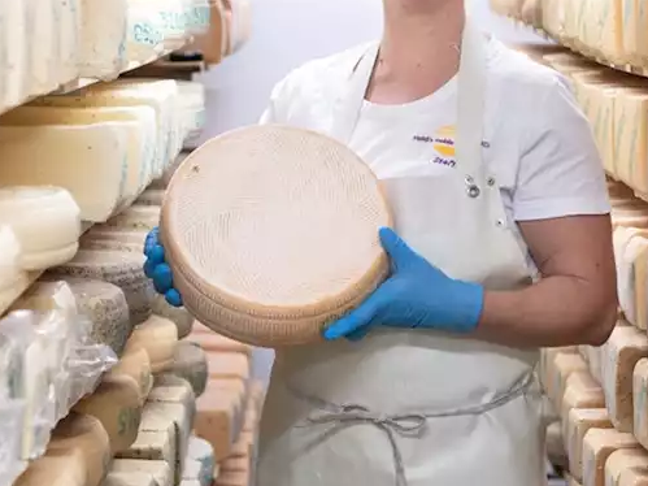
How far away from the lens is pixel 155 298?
3.62 m

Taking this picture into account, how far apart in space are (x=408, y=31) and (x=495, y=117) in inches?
8.7

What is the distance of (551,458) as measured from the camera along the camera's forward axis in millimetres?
5545

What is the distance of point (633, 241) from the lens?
3609 millimetres

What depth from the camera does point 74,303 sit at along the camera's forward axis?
2.50 meters

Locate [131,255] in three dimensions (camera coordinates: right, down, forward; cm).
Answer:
(-37, 2, 318)

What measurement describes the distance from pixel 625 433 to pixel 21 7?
7.99 feet

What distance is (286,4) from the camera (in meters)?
6.89

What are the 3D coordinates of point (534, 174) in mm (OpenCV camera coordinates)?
(350, -113, 2686)

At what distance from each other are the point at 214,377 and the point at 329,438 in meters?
2.71

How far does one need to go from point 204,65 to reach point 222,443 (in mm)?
1439

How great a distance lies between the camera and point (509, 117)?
269 cm

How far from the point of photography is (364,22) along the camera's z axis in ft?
22.6

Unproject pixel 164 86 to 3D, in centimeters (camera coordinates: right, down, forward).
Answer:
(-38, -38, 388)

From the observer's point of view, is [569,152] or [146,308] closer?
[569,152]

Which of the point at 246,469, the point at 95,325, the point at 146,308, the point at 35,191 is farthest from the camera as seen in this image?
the point at 246,469

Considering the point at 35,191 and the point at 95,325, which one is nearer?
the point at 35,191

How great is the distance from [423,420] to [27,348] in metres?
0.76

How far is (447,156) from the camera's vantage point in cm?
271

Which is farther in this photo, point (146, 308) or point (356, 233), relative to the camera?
point (146, 308)

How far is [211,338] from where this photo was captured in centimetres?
588

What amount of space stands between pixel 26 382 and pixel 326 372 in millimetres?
665

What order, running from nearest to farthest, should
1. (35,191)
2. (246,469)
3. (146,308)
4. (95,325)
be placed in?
(35,191), (95,325), (146,308), (246,469)
